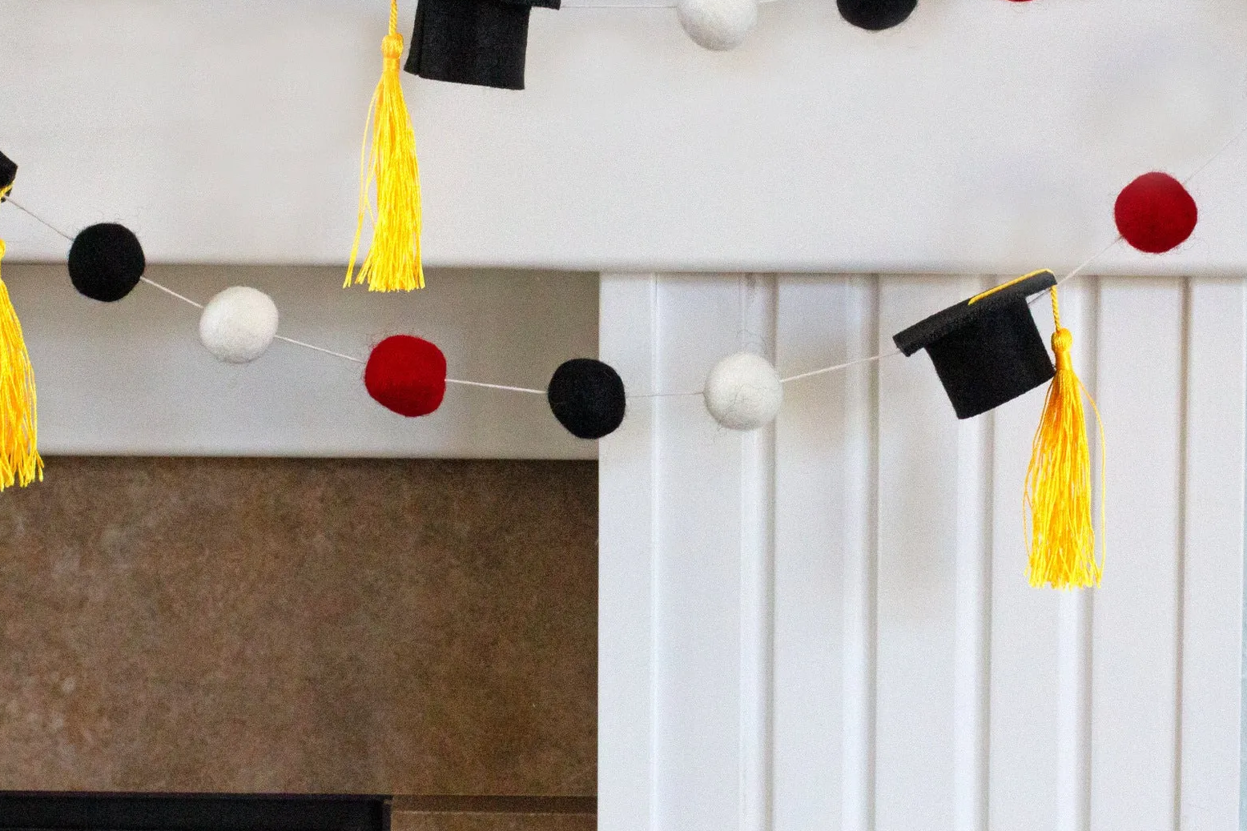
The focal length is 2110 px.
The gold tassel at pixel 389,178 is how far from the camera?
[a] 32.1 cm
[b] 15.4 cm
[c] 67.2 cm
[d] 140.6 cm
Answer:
c
